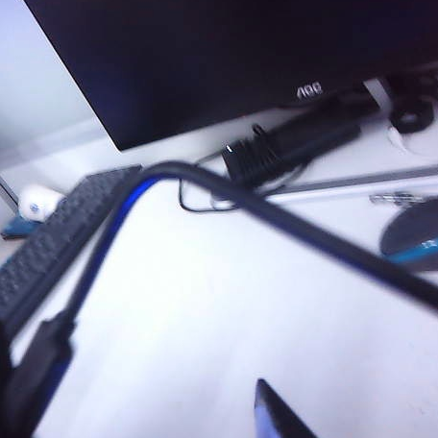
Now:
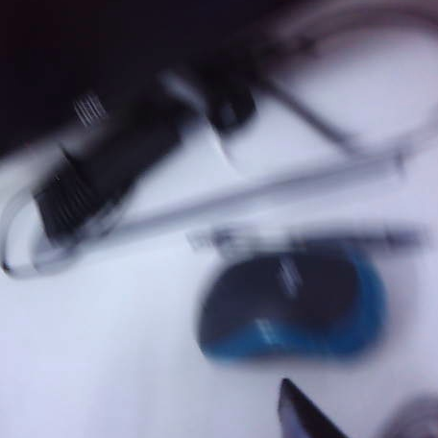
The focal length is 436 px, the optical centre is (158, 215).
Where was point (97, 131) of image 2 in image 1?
[284, 115]
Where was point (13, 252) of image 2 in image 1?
[190, 197]
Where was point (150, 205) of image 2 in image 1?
[326, 173]
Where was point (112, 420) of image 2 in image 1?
[297, 299]
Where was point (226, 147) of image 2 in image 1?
[403, 139]
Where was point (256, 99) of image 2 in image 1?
[435, 108]
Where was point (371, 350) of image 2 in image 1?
out of view
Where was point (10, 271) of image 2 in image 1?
[188, 209]
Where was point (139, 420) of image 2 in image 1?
[322, 299]
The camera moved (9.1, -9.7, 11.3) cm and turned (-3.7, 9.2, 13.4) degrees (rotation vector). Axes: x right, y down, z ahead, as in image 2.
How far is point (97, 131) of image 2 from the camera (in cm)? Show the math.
Match in image 1: (284, 115)
Lens distortion: small
With the camera's turn undone = (284, 115) rotated by (3.7, -9.2, -13.4) degrees = (184, 70)
Disparity in x = 184 - 97 = 87 px
Pixels from centre = 184 - 158 = 26 px
Depth = (focal length * move right - pixels from centre * move ahead) / disparity = (436 * 9.1 - 26 * 11.3) / 87 = (3967.6 - 293.8) / 87 = 3673.8 / 87 = 42.2 cm
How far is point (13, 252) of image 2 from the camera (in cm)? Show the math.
Match in image 1: (190, 197)
Lens distortion: small
With the camera's turn undone = (190, 197) rotated by (3.7, -9.2, -13.4) degrees = (112, 170)
Disparity in x = 112 - 13 = 99 px
Pixels from centre = 112 - 158 = -46 px
Depth = (focal length * move right - pixels from centre * move ahead) / disparity = (436 * 9.1 - (-46) * 11.3) / 99 = (3967.6 - (-519.8)) / 99 = 4487.4 / 99 = 45.3 cm
